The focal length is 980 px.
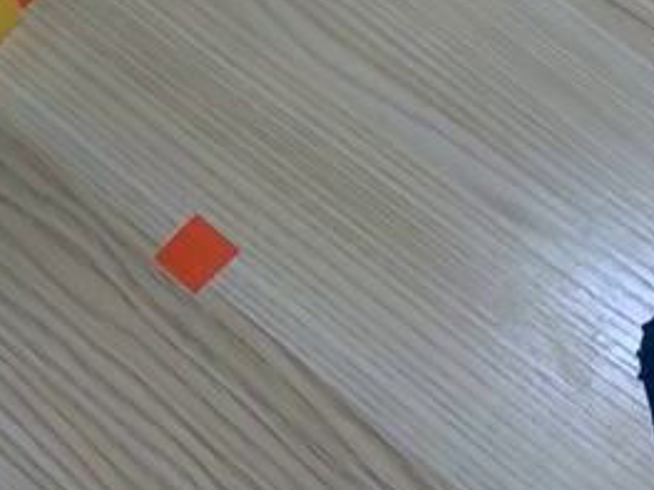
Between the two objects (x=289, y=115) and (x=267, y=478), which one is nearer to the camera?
(x=267, y=478)

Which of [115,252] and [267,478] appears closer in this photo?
[267,478]

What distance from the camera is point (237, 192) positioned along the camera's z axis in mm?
318

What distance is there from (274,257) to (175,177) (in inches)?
1.68

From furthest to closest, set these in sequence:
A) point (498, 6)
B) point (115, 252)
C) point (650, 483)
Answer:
point (498, 6), point (115, 252), point (650, 483)

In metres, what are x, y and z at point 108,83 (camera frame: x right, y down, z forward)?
(-0.073, -0.054, 0.331)

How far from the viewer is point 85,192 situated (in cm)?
31.9

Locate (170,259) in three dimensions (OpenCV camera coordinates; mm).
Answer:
(-50, 5, 311)

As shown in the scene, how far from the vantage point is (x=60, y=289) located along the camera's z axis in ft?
1.014

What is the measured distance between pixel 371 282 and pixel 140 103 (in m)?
0.098

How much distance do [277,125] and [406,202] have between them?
0.164 feet

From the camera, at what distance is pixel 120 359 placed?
302 mm

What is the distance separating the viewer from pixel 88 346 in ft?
0.995

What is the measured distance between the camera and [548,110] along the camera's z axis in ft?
1.066

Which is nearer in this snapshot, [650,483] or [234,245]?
[650,483]

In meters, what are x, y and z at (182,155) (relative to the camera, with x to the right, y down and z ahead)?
(-0.047, -0.029, 0.323)

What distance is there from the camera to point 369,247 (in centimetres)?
31.1

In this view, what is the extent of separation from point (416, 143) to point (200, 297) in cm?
8.7

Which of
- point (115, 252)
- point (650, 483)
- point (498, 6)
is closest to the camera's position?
point (650, 483)

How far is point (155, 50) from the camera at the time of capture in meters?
0.335

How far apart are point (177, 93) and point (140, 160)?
0.027 metres

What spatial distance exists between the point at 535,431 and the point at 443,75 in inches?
4.79

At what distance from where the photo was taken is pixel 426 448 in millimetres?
291
